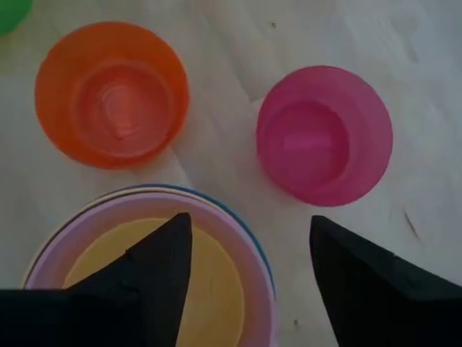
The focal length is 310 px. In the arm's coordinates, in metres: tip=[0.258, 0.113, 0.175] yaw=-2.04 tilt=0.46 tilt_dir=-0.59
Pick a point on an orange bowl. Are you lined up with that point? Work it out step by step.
Orange bowl: pixel (114, 94)
Spot straight below the gripper: (227, 217)
Gap right in the picture ~ -0.097 m
Gap up in the picture ~ 0.108 m
Picture right, in the arm's axes = (cos(yaw), sin(yaw)) = (cos(-2.04), sin(-2.04)) = (-0.452, -0.892)
Picture up, in the arm's axes = (-sin(yaw), cos(yaw)) = (0.892, -0.452)
Move = gap right * picture right + gap up * picture up = -0.097 * (-0.452, -0.892) + 0.108 * (0.892, -0.452) = (0.140, 0.038) m
Goal = tip + move = (0.258, 0.113) + (0.140, 0.038) = (0.398, 0.151) m
Length of the move = sqrt(0.140**2 + 0.038**2) = 0.145 m
Lined up (within 0.02 m)? 0.145 >= 0.02, so no
